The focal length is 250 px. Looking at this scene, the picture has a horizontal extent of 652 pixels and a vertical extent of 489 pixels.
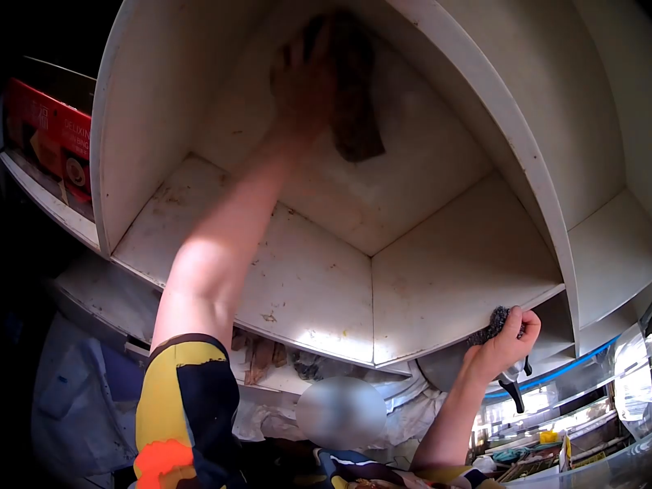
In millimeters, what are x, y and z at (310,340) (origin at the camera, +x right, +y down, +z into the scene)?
(-26, 149, 373)

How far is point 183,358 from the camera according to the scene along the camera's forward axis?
152 mm

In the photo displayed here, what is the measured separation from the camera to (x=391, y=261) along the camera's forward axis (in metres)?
0.52

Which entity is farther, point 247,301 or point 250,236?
point 247,301

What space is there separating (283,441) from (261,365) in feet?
0.95

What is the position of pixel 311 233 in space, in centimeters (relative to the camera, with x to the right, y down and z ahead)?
(-2.9, -2.2, 50.4)

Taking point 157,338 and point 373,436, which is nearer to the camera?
point 157,338

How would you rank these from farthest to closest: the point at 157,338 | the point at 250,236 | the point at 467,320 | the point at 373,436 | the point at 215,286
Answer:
the point at 373,436
the point at 467,320
the point at 250,236
the point at 215,286
the point at 157,338

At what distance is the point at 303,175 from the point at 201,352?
352mm

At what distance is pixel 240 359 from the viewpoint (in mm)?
611

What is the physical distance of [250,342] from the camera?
642 mm

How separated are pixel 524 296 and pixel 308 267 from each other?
35.7 cm

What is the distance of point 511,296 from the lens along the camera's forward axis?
0.875ft

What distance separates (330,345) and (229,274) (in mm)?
232

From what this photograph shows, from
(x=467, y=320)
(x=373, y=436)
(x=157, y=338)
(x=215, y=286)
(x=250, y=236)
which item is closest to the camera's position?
(x=157, y=338)

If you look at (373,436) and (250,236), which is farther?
(373,436)

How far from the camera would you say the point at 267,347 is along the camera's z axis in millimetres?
646

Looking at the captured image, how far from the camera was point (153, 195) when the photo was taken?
0.33 m

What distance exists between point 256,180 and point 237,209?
0.04 m

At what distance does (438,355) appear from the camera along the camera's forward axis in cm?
40.9

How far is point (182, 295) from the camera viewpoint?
19.3cm

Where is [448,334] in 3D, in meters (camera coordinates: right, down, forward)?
(0.180, 0.134, 0.324)

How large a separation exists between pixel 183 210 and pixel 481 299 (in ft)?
1.54
